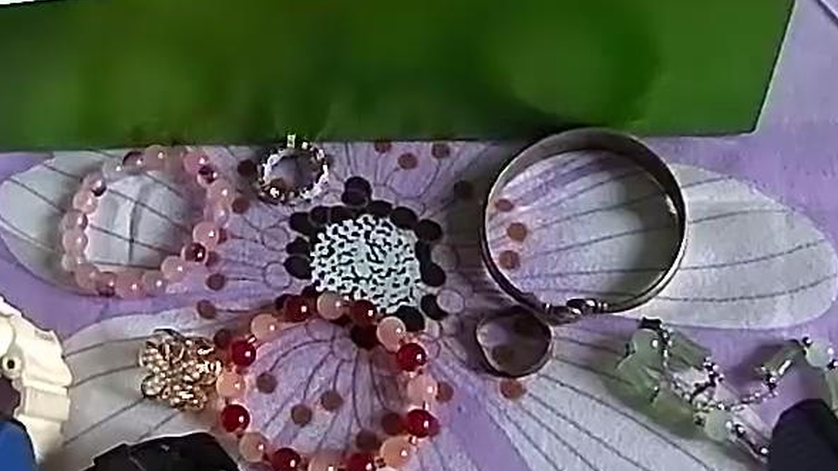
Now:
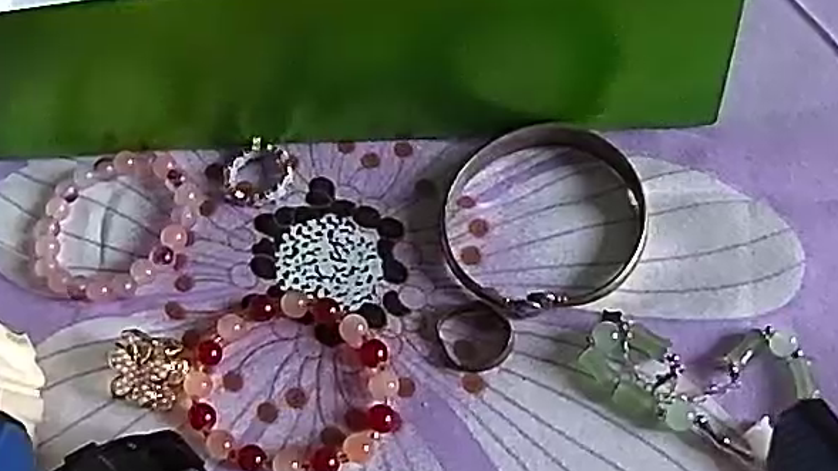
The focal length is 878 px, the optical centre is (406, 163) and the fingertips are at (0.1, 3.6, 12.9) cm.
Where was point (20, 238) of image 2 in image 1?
[46, 231]
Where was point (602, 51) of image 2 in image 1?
[640, 57]
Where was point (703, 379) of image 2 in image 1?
[740, 388]
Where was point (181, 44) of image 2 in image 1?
[211, 38]
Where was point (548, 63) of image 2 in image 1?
[586, 67]
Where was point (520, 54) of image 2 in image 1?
[557, 57]
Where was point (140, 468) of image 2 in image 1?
[170, 470]
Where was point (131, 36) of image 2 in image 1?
[159, 28]
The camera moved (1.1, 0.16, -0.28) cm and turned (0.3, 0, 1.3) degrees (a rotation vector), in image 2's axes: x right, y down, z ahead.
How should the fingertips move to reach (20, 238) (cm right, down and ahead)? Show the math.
In image 1: (46, 231)
Lens distortion: too large to triangulate
Estimated depth ≈ 27.4 cm
Right of the camera ≈ -13.0 cm
Down from the camera ≈ 2.5 cm
From the fingertips = (right, down, depth) − fingertips = (-13.0, 2.5, 27.4) − (0.1, 3.6, 12.9) = (-13.1, -1.1, 14.5) cm
Between the fingers? no
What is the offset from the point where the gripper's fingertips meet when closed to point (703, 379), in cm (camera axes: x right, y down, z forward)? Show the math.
In image 1: (740, 388)
Lens distortion: too large to triangulate
Estimated depth ≈ 22.1 cm
Right of the camera ≈ 8.0 cm
Down from the camera ≈ 5.8 cm
From the fingertips = (right, down, depth) − fingertips = (8.0, 5.8, 22.1) − (0.1, 3.6, 12.9) = (7.9, 2.2, 9.2) cm
Between the fingers? no
